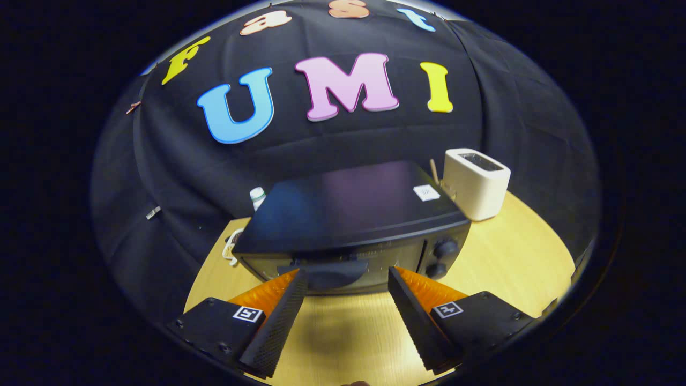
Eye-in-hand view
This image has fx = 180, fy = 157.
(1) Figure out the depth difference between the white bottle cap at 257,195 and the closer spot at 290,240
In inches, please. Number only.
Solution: 7.2
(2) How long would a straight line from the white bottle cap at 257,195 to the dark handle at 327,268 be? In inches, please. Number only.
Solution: 11.9
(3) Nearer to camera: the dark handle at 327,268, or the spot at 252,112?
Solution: dark handle at 327,268
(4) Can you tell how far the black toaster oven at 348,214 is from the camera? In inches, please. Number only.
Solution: 9.1
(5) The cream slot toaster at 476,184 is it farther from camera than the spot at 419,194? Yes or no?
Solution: yes
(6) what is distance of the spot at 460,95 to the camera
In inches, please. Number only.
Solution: 23.1
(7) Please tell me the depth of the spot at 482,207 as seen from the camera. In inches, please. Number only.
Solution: 14.8
